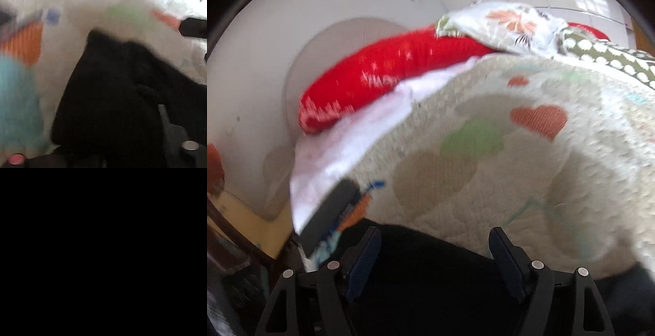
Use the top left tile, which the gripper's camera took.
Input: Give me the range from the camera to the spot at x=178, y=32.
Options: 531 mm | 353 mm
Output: 353 mm
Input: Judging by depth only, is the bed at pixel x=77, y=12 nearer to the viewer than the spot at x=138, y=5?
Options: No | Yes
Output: Yes
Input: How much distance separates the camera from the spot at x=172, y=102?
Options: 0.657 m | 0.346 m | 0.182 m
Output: 0.182 m
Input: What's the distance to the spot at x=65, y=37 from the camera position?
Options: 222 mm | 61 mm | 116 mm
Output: 222 mm
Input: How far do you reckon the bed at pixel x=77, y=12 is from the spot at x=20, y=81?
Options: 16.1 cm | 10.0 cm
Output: 16.1 cm
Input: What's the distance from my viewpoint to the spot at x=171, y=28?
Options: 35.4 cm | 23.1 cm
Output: 35.4 cm
